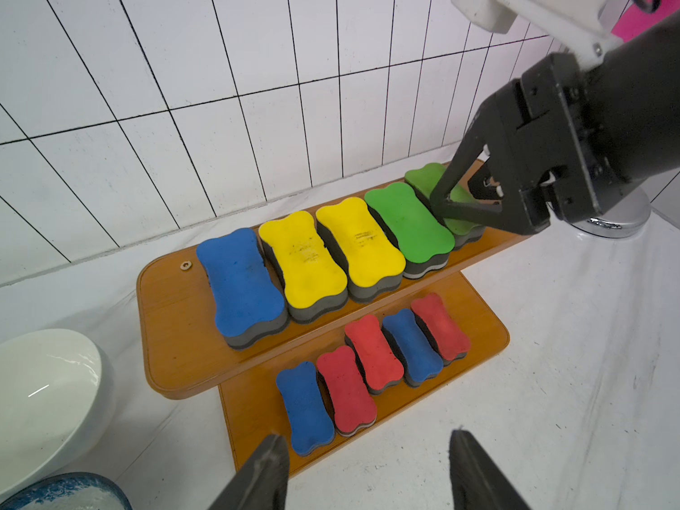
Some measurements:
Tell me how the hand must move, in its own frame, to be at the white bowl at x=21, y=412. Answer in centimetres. 29.2 centimetres left, 13.1 centimetres down and 12.1 centimetres forward
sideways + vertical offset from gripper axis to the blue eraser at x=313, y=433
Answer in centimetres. 3.8 centimetres left and 13.7 centimetres down
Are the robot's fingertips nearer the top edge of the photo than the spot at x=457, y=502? Yes
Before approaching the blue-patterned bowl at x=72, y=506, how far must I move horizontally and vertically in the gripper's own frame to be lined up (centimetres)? 20.9 centimetres left and 15.3 centimetres down
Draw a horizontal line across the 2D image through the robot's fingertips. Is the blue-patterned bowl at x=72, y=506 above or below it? Below
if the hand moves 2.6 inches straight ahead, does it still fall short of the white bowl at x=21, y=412 Yes
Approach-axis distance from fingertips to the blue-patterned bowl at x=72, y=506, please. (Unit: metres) 0.062 metres
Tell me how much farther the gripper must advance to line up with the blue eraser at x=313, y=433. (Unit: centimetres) 10.5 centimetres
